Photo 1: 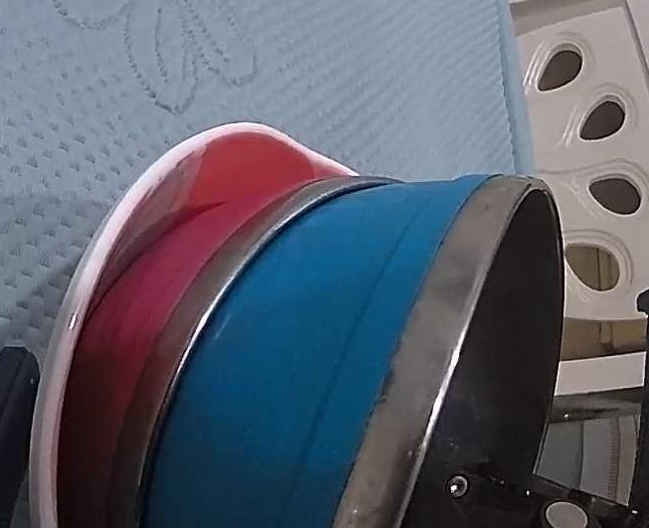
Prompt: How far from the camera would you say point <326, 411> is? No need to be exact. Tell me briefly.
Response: 8 cm or so.

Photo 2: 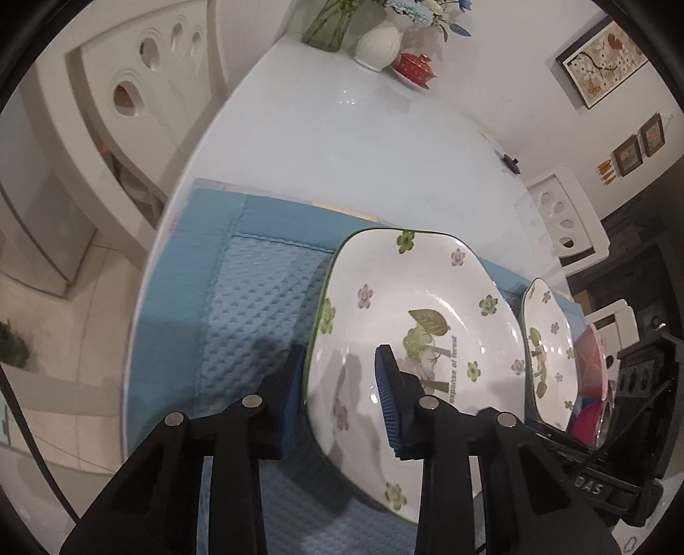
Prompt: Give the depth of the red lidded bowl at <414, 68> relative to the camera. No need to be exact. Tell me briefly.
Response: 45 cm or so.

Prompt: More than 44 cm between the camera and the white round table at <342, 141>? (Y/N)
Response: N

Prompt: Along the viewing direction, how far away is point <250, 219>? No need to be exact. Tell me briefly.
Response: Maybe 15 cm.

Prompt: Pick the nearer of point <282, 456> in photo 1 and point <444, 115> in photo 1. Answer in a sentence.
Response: The nearer one is point <282, 456> in photo 1.

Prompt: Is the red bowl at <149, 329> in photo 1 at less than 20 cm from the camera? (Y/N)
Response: Y

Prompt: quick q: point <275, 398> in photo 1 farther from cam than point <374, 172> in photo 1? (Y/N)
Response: N

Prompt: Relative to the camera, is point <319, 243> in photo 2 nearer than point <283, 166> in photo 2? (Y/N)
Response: Y

